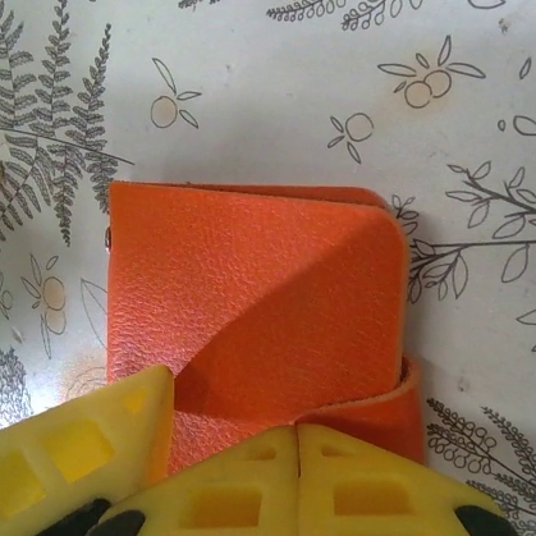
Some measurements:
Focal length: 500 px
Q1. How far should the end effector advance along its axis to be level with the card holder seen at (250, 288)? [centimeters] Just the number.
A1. 1.9

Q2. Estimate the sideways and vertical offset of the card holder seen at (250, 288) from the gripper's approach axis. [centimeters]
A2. 1.0 to the left, 2.5 up

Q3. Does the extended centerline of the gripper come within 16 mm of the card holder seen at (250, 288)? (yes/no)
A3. no

